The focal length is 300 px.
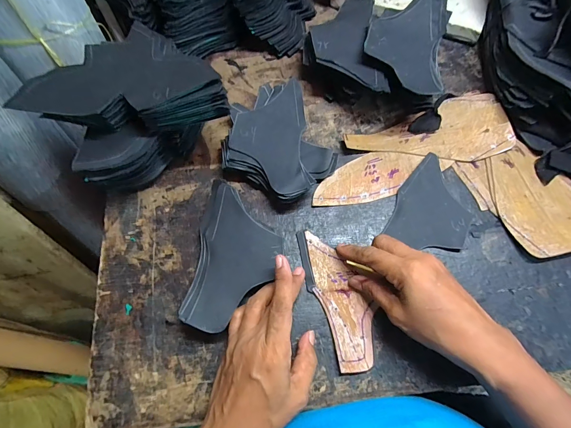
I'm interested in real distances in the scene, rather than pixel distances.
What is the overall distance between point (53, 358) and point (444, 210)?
611 millimetres

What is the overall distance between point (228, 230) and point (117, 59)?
20.8 centimetres

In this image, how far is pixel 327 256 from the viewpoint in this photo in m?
0.323

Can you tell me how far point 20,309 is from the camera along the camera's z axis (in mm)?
603

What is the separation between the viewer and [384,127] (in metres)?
0.388

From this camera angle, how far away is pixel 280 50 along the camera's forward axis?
422 millimetres

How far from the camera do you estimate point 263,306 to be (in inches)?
10.98

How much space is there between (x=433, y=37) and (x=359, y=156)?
164 millimetres

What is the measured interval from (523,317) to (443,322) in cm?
13.2

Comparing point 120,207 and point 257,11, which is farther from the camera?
point 257,11

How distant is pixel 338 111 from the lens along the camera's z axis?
1.304 ft

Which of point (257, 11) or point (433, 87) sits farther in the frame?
point (257, 11)

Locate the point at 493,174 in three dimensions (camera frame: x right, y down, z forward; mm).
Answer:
(247, -47, 352)

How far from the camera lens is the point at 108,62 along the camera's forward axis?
0.304 m

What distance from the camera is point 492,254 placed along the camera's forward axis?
1.058 feet

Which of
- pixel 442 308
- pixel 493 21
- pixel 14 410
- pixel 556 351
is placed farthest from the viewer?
pixel 14 410

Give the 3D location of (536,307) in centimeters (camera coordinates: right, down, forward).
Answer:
(25.4, 9.4, 30.0)

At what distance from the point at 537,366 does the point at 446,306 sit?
8.4 centimetres

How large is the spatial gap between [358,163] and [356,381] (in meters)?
0.237

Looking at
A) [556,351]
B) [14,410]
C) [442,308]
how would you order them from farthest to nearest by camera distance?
[14,410] > [556,351] > [442,308]

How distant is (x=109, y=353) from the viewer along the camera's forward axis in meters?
0.297

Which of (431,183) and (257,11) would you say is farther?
(257,11)

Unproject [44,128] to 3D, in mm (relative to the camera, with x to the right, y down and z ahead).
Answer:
(-311, -110, 385)
